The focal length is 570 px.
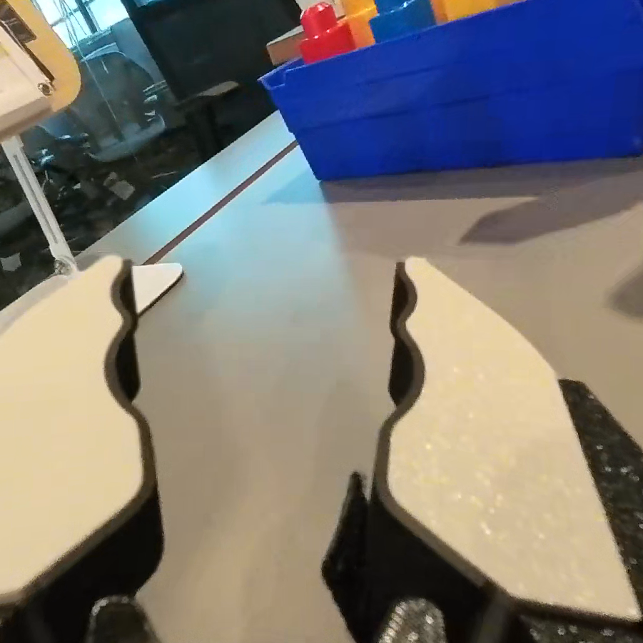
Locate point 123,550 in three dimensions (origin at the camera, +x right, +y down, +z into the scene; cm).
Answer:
(-2.5, 2.8, 6.9)

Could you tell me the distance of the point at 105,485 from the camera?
0.07 m

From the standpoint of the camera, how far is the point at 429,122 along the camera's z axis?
0.41 m

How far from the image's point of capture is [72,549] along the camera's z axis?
6.4cm

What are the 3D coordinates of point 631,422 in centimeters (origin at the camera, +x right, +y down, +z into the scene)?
(9.7, 3.2, 20.0)

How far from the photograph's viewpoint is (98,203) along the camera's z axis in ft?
12.34

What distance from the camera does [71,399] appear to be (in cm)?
8.3

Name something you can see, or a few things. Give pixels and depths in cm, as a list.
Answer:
- black chair (206, 16): 146.3 cm
- grey table (633, 366): 22.0 cm
- blue bin (503, 105): 37.1 cm

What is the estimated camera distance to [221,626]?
18.4cm

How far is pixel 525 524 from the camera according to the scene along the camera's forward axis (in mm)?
73

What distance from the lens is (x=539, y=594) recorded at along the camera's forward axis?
0.07 m

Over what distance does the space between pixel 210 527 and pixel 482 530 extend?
170 mm
